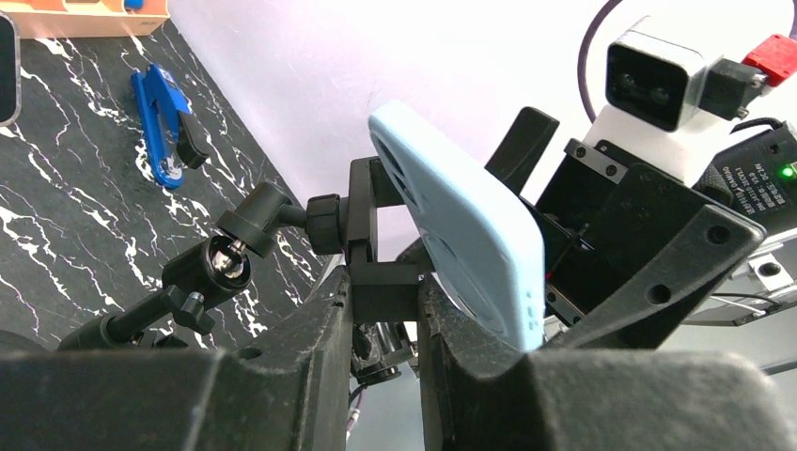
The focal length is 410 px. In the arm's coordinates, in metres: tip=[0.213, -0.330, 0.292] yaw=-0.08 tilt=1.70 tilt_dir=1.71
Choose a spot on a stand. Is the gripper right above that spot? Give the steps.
Stand: pixel (362, 225)
Spot straight below the gripper: (384, 277)
Error right in the picture ≈ -0.014 m
Error up in the picture ≈ 0.016 m
Picture right, in the arm's axes = (cos(yaw), sin(yaw)) = (cos(-0.08), sin(-0.08)) = (0.997, -0.080)
Picture up, in the arm's axes = (-sin(yaw), cos(yaw)) = (0.080, 0.997)
Move = error right × picture right + error up × picture up = -0.014 × (0.997, -0.080) + 0.016 × (0.080, 0.997) = (-0.013, 0.017) m
Goal = tip + move = (0.213, -0.330) + (-0.013, 0.017) = (0.200, -0.313) m
Length of the move = √((-0.013)² + 0.017²) = 0.021 m
Lined up (within 0.02 m)? 0.021 ≥ 0.02, so no
